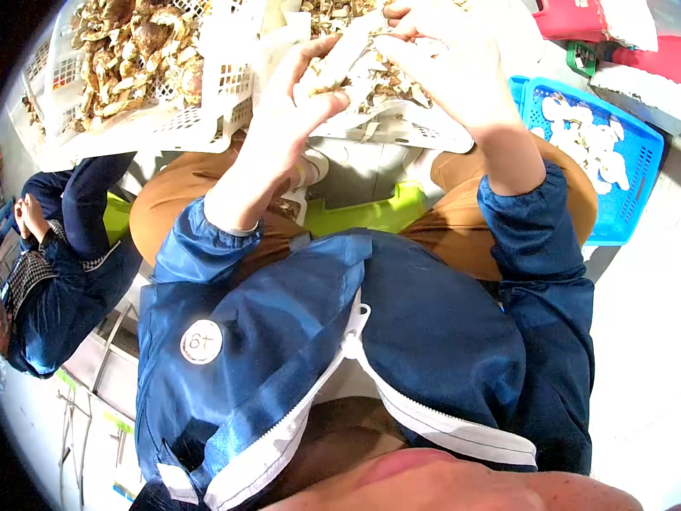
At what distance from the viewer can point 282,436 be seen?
0.08 m

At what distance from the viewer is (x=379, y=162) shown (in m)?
0.72

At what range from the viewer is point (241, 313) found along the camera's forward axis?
0.526 ft

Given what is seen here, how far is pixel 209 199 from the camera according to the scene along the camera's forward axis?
238 mm

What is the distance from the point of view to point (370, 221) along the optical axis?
0.68 metres

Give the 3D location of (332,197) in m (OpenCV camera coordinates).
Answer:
(-0.026, -0.177, 0.797)

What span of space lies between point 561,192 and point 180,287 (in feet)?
1.32

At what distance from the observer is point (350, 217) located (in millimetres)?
723

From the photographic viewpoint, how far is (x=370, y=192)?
786 millimetres

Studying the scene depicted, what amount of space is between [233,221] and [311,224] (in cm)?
52.9

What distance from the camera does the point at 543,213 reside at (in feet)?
0.57

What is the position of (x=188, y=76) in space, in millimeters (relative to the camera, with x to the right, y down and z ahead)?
(-197, -215, 224)

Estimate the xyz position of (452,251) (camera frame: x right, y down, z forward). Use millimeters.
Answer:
(162, -6, 355)

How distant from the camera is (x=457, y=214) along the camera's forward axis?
358 mm
